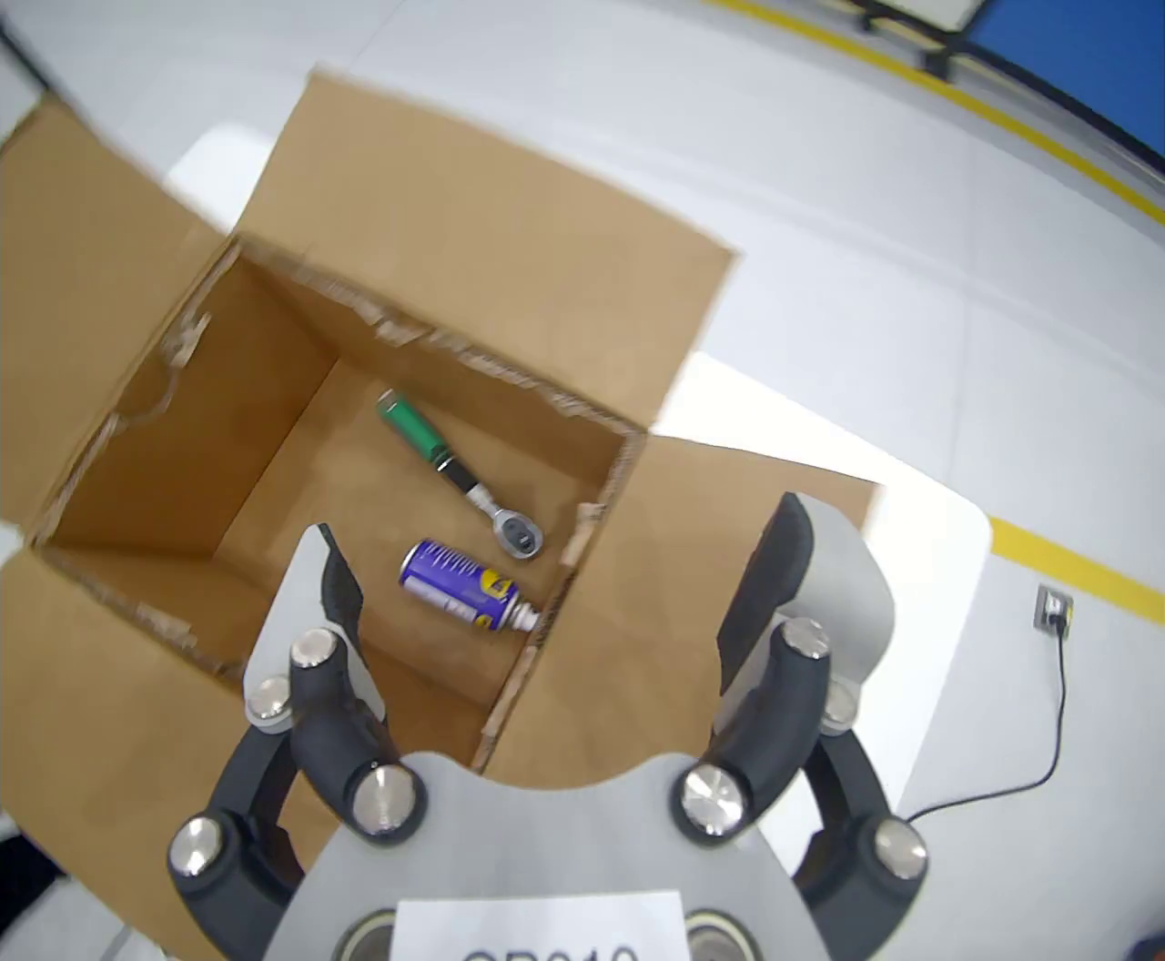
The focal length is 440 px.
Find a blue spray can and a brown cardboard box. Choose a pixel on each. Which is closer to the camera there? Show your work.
Blue spray can: at (460, 583), depth: about 34.8 cm
Brown cardboard box: at (454, 227), depth: about 26.7 cm
Compare the depths: 26.7 < 34.8
Answer: brown cardboard box
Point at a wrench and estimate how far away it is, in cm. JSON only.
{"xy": [454, 473], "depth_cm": 39.1}
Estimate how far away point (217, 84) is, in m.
1.26
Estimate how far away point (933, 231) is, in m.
1.26
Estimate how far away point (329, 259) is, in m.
0.28
